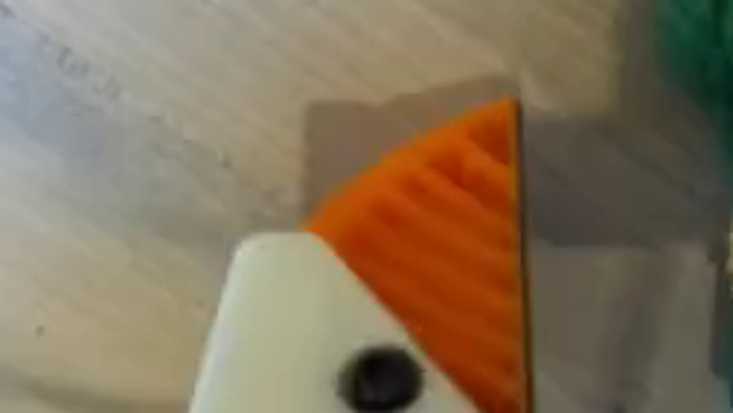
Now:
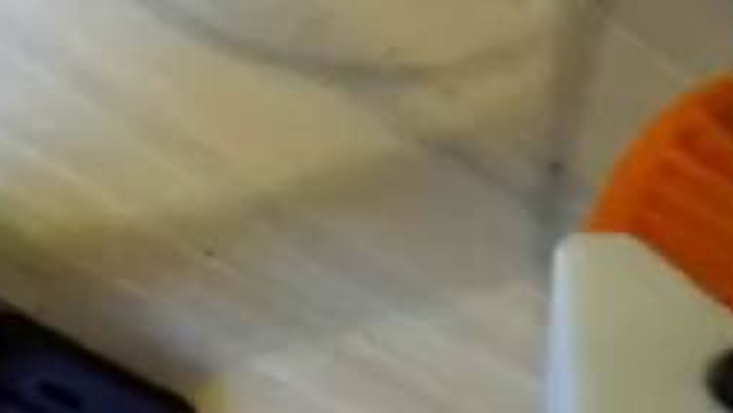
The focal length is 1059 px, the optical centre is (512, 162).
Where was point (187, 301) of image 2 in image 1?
out of view
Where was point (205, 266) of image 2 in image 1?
out of view
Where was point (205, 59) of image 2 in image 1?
[112, 275]
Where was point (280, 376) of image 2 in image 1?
out of view
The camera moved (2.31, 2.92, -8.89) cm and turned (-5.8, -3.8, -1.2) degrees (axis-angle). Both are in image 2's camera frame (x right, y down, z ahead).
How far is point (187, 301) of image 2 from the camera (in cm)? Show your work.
Same point in image 1: out of view, so can't triangulate
Estimated depth ≈ 34.4 cm
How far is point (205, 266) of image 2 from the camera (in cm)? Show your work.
Same point in image 1: out of view, so can't triangulate
Estimated depth ≈ 33.9 cm
